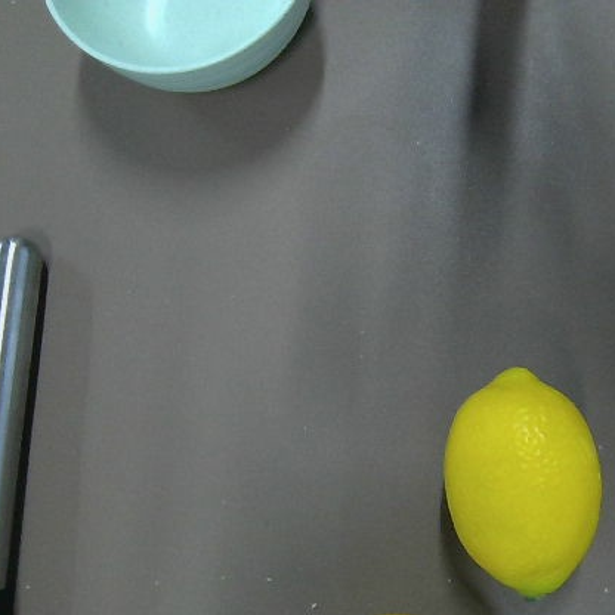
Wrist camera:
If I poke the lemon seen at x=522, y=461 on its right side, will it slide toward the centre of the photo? yes
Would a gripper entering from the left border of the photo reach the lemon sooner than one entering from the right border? no
